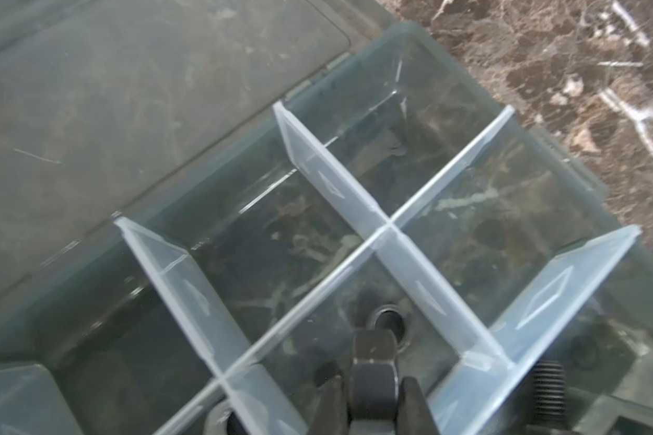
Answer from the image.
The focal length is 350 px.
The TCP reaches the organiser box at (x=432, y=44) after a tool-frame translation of 2.9 centimeters to the right, 7.4 centimeters up and 11.6 centimeters forward.
